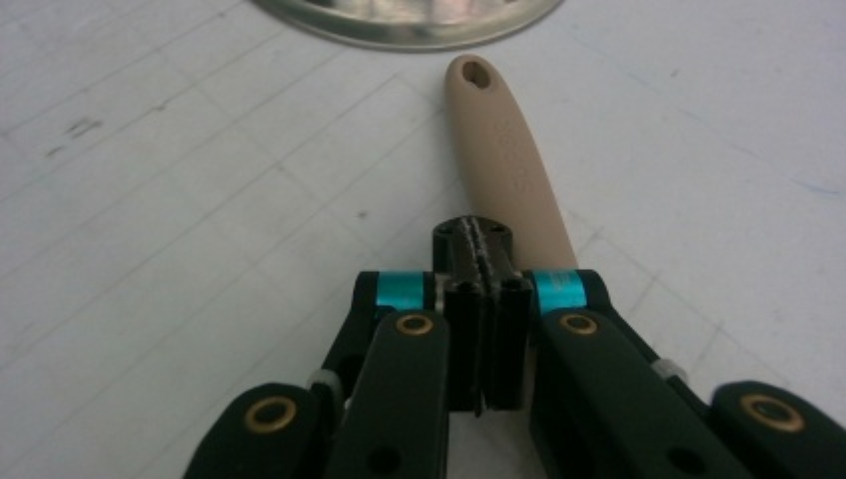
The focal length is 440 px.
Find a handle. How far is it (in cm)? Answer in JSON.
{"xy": [501, 164], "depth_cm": 9.8}
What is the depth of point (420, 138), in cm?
12.9
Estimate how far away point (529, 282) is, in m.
0.070
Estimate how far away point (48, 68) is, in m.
0.128
